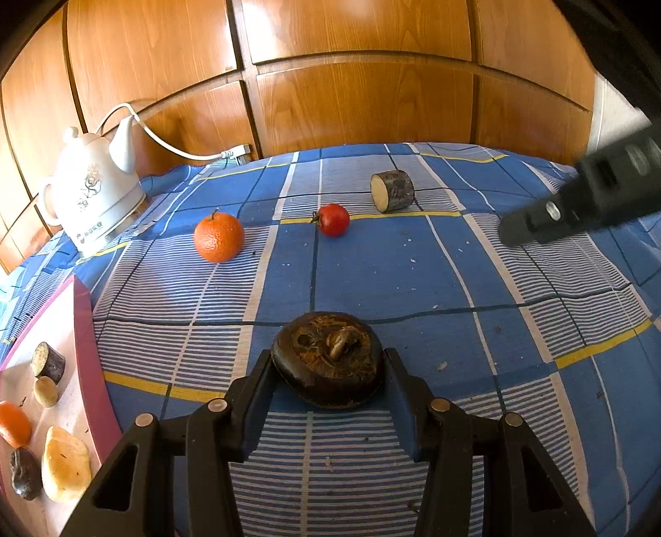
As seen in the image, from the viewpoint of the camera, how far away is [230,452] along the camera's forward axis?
0.178ft

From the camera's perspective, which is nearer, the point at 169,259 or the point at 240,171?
the point at 169,259

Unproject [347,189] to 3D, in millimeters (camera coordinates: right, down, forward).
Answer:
(18, -83, 261)

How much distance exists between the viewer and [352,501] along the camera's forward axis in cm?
6.9

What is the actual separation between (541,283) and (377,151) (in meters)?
0.28

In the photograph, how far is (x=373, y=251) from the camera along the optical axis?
18.3 centimetres

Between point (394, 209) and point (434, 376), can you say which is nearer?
point (434, 376)

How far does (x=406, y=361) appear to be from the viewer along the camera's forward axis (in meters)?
0.12

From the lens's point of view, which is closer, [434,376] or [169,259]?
[434,376]

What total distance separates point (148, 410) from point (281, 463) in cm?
8.1

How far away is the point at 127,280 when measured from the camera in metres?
0.18

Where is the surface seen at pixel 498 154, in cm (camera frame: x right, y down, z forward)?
(26.6, -18.7, 31.5)

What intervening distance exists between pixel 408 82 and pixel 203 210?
1.206 feet

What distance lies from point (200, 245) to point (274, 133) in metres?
0.30

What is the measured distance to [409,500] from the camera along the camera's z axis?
0.07 metres

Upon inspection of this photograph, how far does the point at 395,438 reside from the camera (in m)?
0.09

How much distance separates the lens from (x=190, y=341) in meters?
0.13

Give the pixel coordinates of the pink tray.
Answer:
(85, 331)

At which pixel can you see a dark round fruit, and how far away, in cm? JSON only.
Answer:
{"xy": [328, 364], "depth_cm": 9.4}
